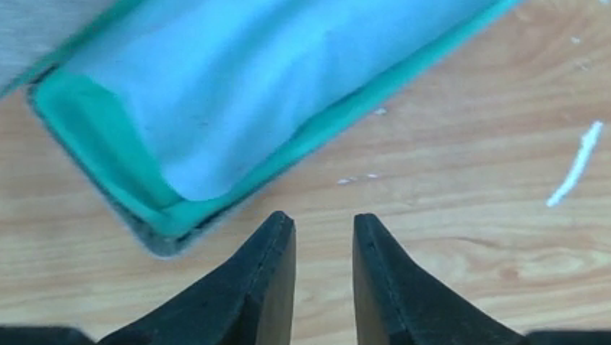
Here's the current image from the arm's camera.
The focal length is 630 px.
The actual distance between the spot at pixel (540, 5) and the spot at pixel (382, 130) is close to 0.067 m.
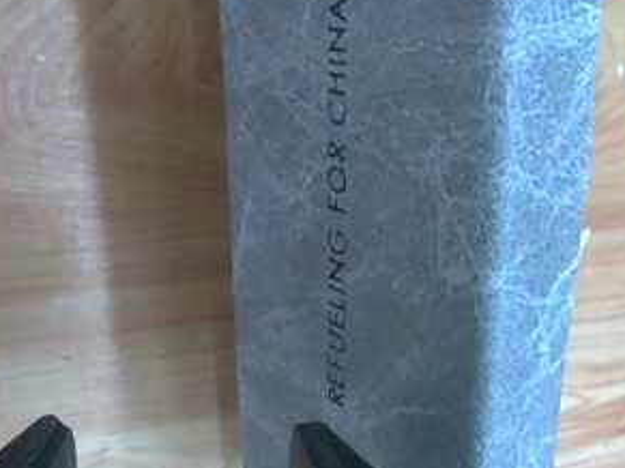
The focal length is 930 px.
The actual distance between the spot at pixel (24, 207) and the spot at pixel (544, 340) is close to 0.098 m.
